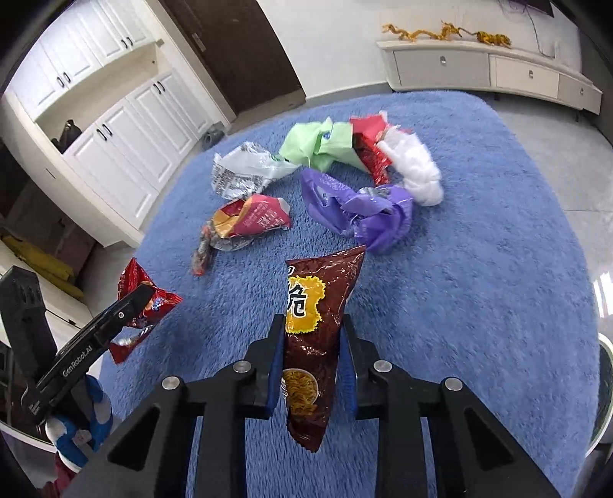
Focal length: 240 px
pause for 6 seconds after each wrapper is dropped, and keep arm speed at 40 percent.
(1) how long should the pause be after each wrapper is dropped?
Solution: 6 seconds
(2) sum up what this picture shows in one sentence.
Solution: two black grippers are handling shiny snack wrappers over a blue surface scattered with crumpled, colorful packaging.
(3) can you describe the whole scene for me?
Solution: a blue cloth-like surface has a loose group of crumpled wrappers and plastic bags on it, in silver, green, red, white and purple, while black gripper jaws in front are around a brown snack packet. on the left another black gripper has a shiny red wrapper by its tip. behind are white cabinets, a dark brown door and a low pale drawer unit with golden dragon-like figures on top.
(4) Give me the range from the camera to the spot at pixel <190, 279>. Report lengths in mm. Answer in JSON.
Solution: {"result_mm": 240}
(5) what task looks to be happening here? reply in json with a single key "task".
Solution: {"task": "picking up crumpled wrappers and bags from a blue surface"}
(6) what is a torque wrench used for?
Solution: it tightens bolts or nuts to a set torque.
